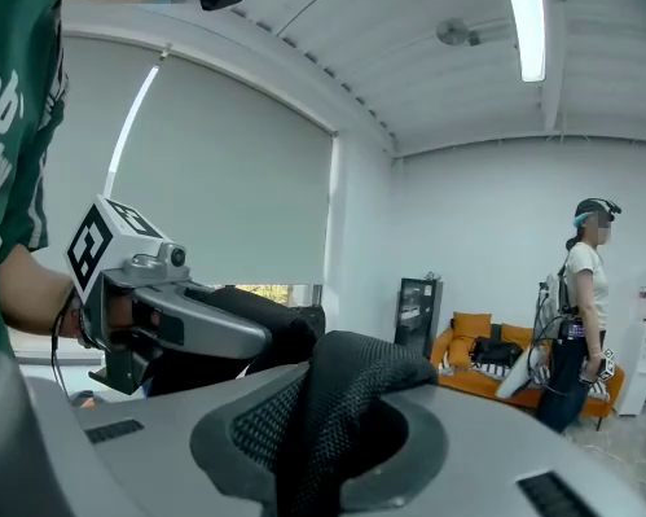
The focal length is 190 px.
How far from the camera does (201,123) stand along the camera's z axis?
119.5 centimetres

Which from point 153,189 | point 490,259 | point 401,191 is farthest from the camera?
point 401,191

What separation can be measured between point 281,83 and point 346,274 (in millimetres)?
2041

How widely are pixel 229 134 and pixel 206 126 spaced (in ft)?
0.651

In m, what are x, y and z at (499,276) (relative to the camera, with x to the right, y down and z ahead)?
(2.135, 0.202, 1.913)

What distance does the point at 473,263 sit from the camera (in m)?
2.146

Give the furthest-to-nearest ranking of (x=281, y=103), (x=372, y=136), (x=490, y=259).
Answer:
(x=372, y=136) → (x=490, y=259) → (x=281, y=103)

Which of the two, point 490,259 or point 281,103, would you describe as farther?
point 490,259

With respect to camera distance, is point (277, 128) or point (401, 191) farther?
point (401, 191)

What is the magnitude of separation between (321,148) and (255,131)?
859 millimetres

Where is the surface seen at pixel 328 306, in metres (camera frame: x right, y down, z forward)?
(0.058, 0.532, 2.138)

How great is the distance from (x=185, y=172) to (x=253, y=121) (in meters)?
0.789

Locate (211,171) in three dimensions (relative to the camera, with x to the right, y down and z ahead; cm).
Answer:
(-83.2, -65.6, 129.9)

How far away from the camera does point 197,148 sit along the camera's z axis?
3.946 ft

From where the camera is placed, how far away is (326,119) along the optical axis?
202.0 centimetres

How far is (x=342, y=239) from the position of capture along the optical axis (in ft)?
6.874

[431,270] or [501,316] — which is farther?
[431,270]

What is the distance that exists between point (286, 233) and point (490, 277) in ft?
7.998

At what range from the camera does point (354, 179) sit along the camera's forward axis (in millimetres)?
2199

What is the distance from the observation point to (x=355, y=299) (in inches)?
88.25

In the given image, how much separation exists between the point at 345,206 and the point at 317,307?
1.122m

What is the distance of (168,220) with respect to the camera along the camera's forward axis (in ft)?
3.616

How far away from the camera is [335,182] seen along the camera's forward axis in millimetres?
2224
